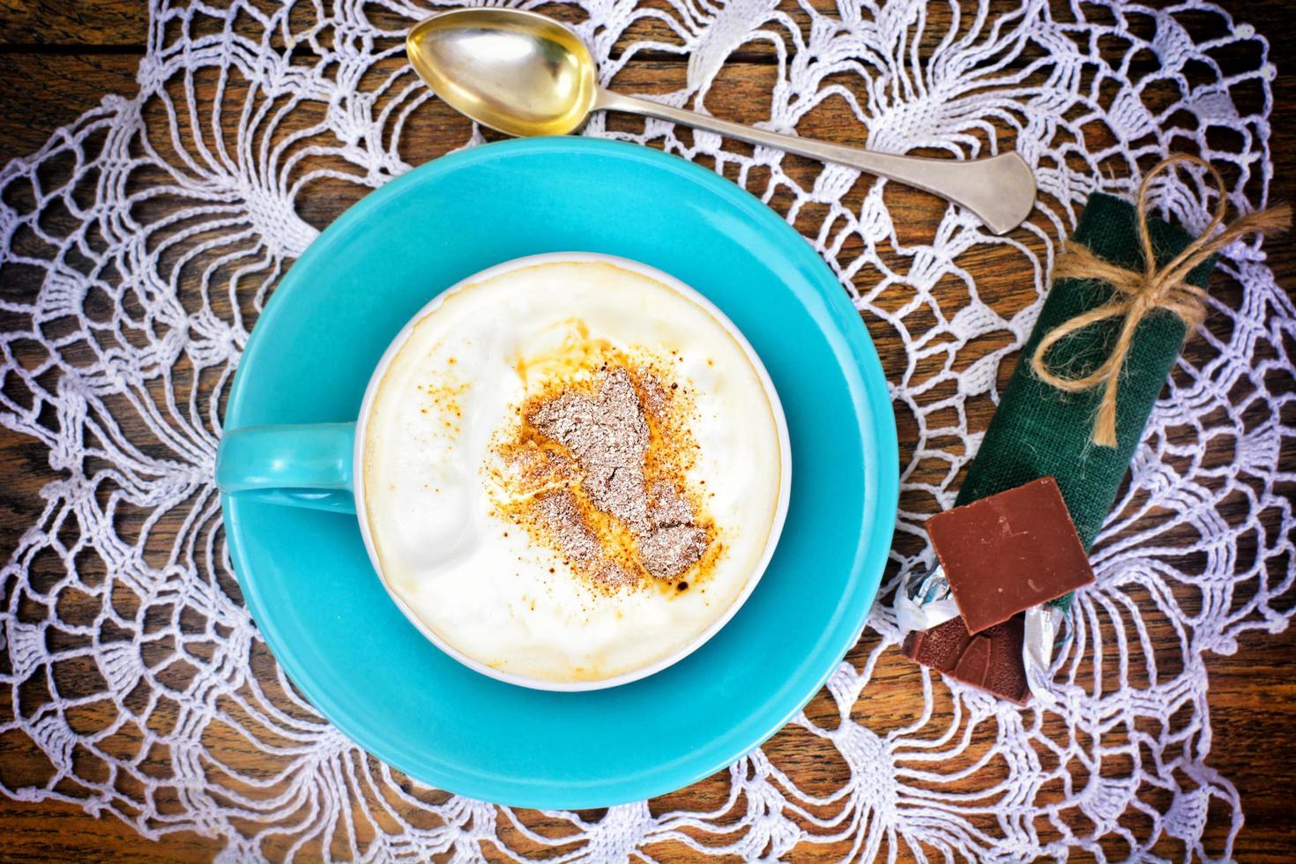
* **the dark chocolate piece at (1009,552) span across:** 31 millimetres.
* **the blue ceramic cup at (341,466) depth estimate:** 234 millimetres.
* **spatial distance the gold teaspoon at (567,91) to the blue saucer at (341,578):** 128 millimetres.
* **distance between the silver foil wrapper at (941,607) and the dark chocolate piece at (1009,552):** 20 millimetres.
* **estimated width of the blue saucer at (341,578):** 149 millimetres.
